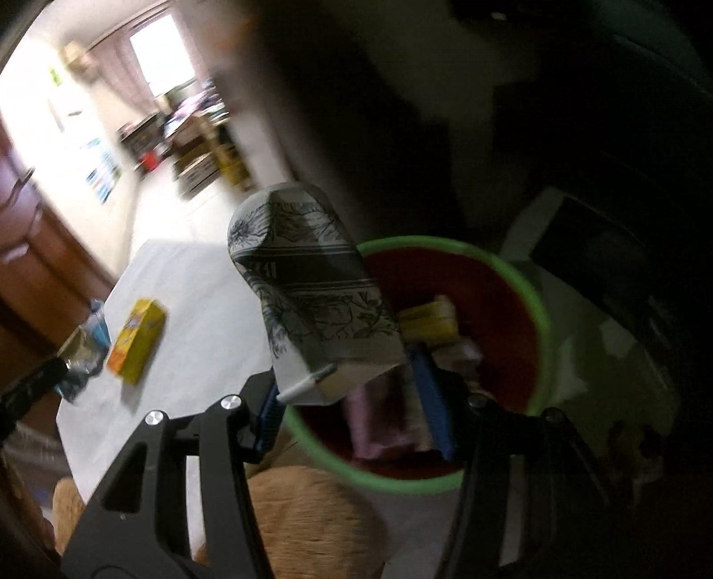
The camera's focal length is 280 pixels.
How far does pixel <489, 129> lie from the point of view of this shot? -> 51.8 centimetres
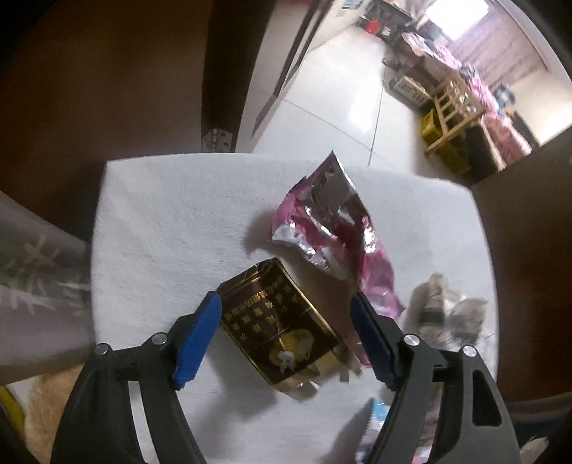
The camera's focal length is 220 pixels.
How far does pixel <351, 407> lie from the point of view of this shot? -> 12.4 centimetres
